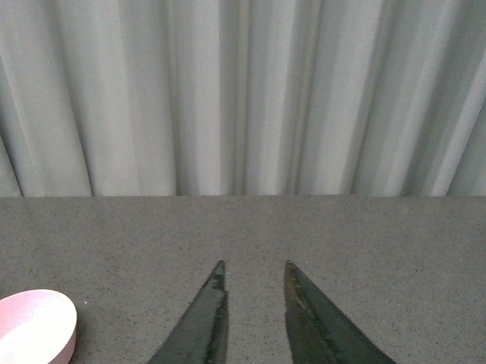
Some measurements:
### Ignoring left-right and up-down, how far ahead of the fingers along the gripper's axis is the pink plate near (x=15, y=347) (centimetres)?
17.2 cm

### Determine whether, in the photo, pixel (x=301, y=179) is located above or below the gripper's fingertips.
above

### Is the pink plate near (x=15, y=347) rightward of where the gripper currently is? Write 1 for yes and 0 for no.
0

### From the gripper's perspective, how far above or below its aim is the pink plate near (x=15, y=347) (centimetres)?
28.4 cm down

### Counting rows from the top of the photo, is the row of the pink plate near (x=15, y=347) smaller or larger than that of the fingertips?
larger

